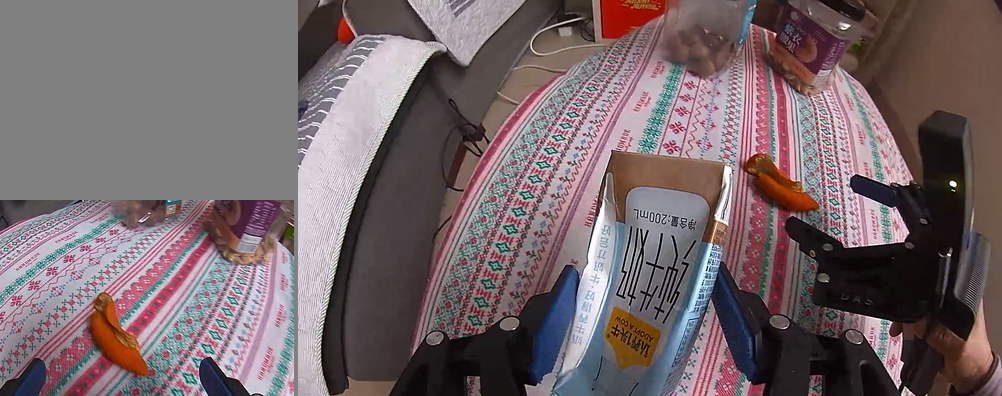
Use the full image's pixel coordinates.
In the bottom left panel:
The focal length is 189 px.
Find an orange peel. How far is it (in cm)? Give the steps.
Position in the image: (118, 337)
Edges: (99, 348), (127, 331)
Span in the image = √((127 − 99)² + (348 − 331)²) = 33 px
True span ≈ 3.0 cm
Distance = focal length × true span / span in the image = 189 × 3.0 / 33 = 17.2 cm
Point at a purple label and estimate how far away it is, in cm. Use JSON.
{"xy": [256, 206], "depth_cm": 15.2}
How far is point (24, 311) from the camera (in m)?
0.190
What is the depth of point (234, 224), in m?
0.196
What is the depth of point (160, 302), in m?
0.198
